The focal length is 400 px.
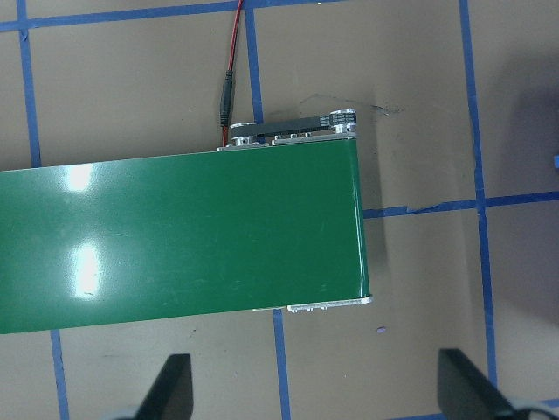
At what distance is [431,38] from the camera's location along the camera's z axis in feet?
1.462

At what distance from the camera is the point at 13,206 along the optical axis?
36.6 centimetres

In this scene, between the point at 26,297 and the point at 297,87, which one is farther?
the point at 297,87

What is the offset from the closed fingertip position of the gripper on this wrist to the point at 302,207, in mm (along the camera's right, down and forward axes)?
(6, -60, 218)

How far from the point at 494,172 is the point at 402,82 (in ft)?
0.478

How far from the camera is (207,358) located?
1.468 feet

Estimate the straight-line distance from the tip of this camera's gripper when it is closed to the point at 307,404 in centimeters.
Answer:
33.6

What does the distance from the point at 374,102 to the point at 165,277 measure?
285 mm

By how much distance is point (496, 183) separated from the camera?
1.491ft

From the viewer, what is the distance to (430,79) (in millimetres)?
447

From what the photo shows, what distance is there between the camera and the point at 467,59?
44.8cm

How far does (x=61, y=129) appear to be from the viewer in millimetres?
432

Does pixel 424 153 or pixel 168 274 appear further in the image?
pixel 424 153

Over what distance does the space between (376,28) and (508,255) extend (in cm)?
29.4

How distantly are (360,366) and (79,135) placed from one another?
400 mm

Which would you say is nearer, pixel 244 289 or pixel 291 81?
pixel 244 289

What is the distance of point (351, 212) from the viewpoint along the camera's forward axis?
38.0cm

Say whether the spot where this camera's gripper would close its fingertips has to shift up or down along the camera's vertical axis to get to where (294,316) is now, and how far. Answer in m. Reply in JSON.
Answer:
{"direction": "down", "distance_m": 0.061}

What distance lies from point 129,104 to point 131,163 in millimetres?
99

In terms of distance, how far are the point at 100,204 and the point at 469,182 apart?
0.386 metres

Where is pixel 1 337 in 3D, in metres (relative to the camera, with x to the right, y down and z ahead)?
(-0.309, 0.141, 0.437)

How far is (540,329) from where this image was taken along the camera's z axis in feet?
1.518

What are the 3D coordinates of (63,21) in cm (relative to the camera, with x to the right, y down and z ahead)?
(-23.7, -19.8, 42.9)

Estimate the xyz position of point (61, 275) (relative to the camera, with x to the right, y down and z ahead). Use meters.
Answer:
(-0.205, 0.062, 0.369)

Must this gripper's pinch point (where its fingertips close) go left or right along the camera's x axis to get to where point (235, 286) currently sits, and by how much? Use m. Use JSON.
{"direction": "left", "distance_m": 0.057}
